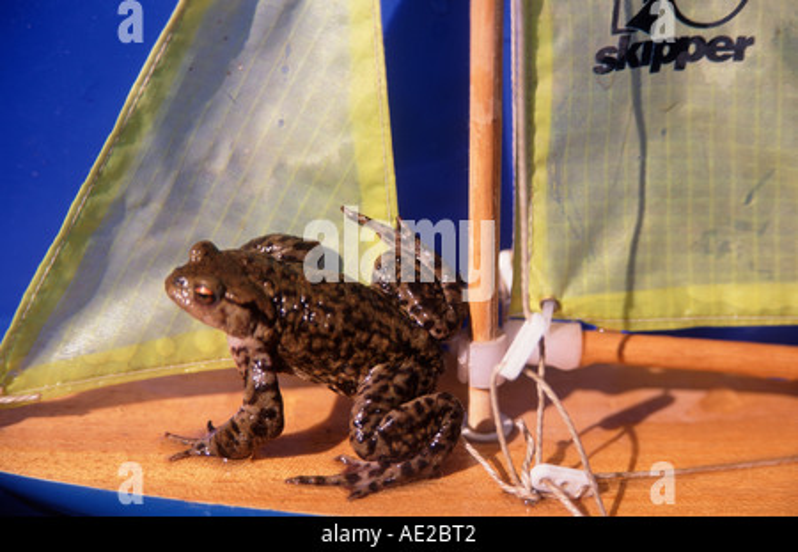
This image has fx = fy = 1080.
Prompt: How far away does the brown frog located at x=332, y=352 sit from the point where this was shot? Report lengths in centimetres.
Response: Roughly 23.4 centimetres from the viewpoint.

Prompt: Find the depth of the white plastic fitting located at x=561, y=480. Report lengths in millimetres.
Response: I'd estimate 226 millimetres.

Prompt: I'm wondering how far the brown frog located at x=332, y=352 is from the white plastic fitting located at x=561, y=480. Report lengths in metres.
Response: That's roughly 0.056 metres.

